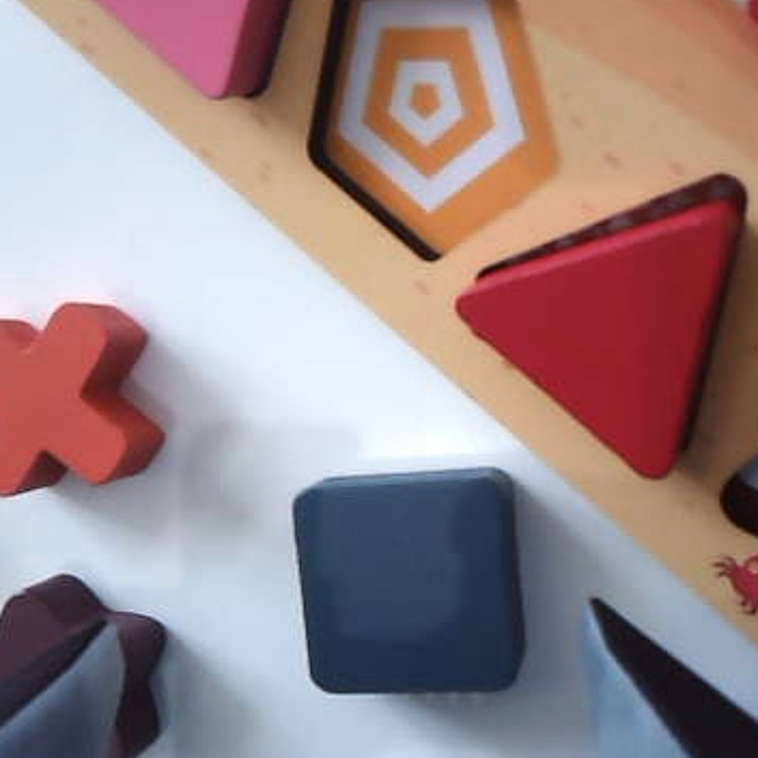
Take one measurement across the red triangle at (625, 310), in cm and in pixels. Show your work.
True span ~ 3.5 cm
Opposite edges: (552, 398), (736, 181)
Span in pixels = sqrt((736 - 552)**2 + (398 - 181)**2) = 285 px
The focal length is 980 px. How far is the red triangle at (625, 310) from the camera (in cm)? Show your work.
Depth = focal length * true span / span in pixels = 980 * 3.5 / 285 = 12.0 cm
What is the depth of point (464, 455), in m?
0.15
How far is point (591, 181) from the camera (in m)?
0.13
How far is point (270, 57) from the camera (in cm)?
14.0
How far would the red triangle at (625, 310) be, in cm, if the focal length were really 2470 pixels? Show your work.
Depth = focal length * true span / span in pixels = 2470 * 3.5 / 285 = 30.3 cm
